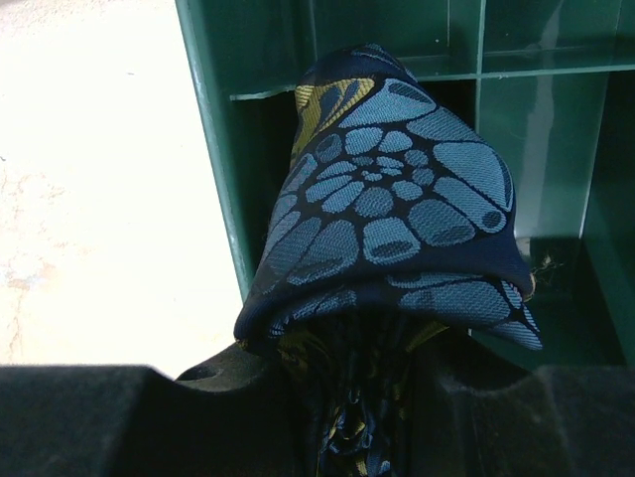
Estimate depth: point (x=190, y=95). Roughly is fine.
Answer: 186mm.
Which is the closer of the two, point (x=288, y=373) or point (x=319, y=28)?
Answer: Point (x=288, y=373).
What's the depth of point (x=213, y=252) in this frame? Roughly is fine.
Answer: 218mm.
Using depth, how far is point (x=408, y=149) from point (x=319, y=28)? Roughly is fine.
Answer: 94mm.
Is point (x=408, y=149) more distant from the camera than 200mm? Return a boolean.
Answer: False
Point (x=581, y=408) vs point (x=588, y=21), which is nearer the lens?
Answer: Point (x=581, y=408).
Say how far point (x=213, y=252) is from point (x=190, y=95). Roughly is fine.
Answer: 74mm.
